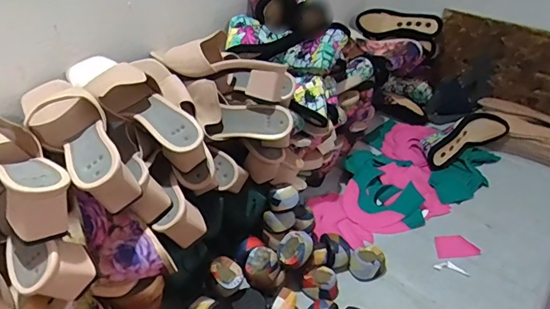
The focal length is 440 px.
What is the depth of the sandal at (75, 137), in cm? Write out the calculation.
Edges: (37, 86), (133, 201)
Real size ~ 18.7 cm
Size in pixels = sqrt((133 - 37)**2 + (201 - 86)**2) = 150 px
Distance = focal length * real size / size in pixels = 440 * 18.7 / 150 = 54.9 cm
